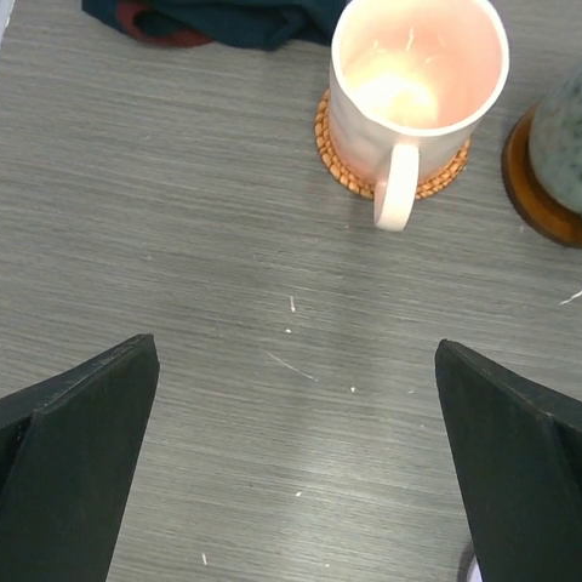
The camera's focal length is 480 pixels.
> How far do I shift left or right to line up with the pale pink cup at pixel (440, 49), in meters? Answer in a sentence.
Laterally, the pale pink cup at pixel (440, 49) lies away from the gripper tips by 0.081 m right.
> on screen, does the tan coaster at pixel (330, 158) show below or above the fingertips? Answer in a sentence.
The tan coaster at pixel (330, 158) appears above the fingertips in the photo.
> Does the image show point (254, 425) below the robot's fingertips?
Yep.
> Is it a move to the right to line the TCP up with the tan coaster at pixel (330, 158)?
Yep
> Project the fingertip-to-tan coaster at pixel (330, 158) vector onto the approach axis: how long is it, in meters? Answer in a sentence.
The axial distance from the jaws to the tan coaster at pixel (330, 158) is 0.191 m.
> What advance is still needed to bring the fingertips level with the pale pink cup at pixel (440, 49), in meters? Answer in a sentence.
Ignoring sideways offset, the pale pink cup at pixel (440, 49) is ahead of the fingertips along the tool axis by 0.199 m.
